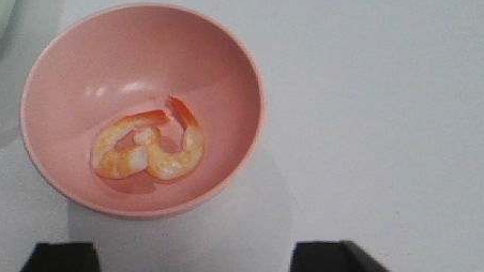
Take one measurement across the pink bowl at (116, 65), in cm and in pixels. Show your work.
True size ≈ 13.3 cm
Edge pixels: (20, 111), (262, 111)
Size in the image = 262 - 20 = 242 px
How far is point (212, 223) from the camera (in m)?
0.323
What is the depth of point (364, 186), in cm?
33.1
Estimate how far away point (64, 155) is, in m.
0.316
